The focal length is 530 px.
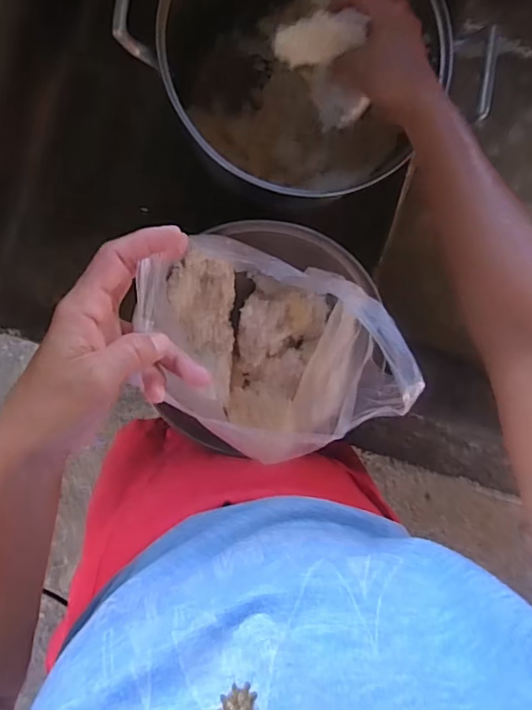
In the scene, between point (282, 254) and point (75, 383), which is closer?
point (75, 383)

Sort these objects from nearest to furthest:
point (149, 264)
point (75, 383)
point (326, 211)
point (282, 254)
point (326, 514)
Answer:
point (75, 383)
point (149, 264)
point (326, 514)
point (282, 254)
point (326, 211)

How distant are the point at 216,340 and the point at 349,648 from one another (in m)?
0.32

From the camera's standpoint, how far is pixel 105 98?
547 mm

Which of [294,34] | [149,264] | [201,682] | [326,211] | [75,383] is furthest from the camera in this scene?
[326,211]

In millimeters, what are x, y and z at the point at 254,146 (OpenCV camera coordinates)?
(-12, -212, 540)

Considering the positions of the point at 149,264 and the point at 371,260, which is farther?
the point at 371,260

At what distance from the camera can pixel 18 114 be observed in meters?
0.49

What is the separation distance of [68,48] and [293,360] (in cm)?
38.3

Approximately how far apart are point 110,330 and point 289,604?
0.17 metres

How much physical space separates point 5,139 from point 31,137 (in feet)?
0.17

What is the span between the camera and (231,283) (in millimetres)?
486

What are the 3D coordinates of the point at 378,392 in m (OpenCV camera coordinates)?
(0.093, 0.031, 0.441)

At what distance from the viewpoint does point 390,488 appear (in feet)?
4.48

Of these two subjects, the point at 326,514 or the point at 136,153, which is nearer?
the point at 326,514

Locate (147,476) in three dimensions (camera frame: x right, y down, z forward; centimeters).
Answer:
(-12.1, 12.4, 54.4)

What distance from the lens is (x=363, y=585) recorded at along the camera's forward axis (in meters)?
0.26

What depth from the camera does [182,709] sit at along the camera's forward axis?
0.22 meters

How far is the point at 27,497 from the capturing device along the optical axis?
0.30 m

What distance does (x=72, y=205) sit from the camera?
56.8 centimetres

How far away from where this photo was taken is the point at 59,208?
563 millimetres

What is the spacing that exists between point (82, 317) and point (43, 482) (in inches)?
3.91

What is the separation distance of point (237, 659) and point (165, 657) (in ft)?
0.10
